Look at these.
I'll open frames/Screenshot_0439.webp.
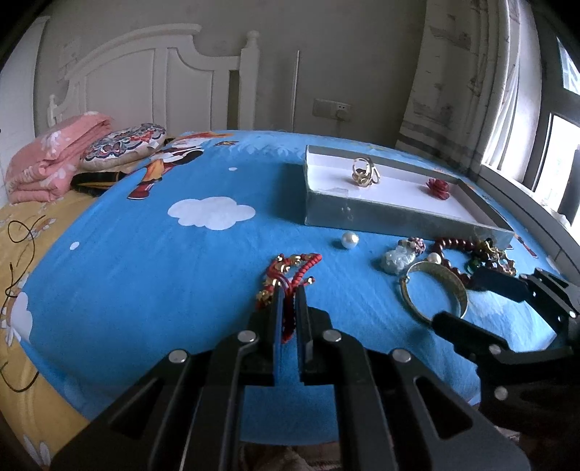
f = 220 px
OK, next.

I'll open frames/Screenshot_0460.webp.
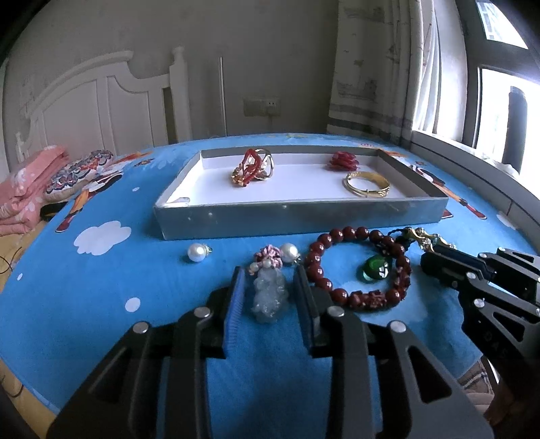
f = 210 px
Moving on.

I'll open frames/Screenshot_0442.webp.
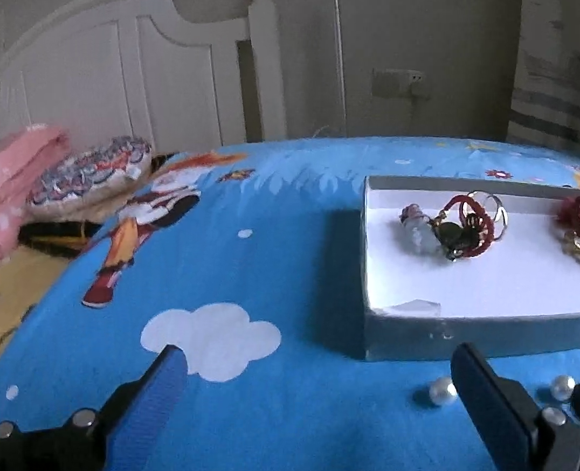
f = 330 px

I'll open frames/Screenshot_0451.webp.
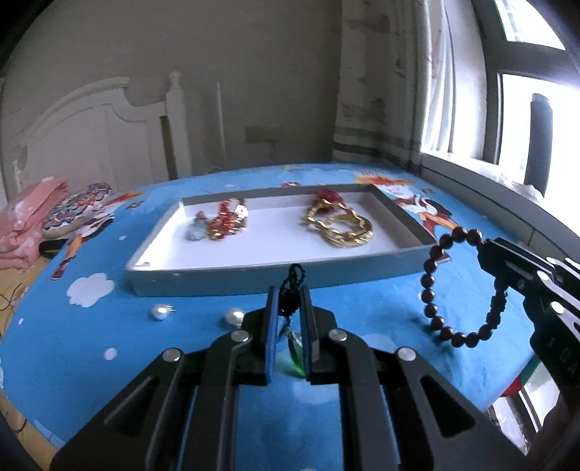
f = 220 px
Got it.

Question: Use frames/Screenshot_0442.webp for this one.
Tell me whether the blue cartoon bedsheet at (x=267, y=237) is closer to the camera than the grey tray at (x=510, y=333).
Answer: no

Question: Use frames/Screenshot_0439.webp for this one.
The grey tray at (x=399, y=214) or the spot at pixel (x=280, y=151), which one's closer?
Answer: The grey tray at (x=399, y=214) is closer to the camera.

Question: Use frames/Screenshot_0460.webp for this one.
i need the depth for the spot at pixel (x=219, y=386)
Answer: Roughly 0.075 meters.

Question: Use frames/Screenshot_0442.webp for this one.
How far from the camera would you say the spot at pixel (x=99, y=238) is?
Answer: 0.314 meters.

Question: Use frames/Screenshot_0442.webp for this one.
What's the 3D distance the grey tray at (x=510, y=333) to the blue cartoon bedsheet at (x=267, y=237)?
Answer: That's roughly 0.199 meters.

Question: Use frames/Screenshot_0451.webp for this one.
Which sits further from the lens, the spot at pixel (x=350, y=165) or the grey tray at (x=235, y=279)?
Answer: The spot at pixel (x=350, y=165) is the more distant one.

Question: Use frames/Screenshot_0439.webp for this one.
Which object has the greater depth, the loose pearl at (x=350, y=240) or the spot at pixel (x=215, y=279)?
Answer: My answer is the loose pearl at (x=350, y=240).

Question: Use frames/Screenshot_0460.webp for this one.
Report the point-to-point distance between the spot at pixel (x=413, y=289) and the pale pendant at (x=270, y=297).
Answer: Roughly 0.103 meters.

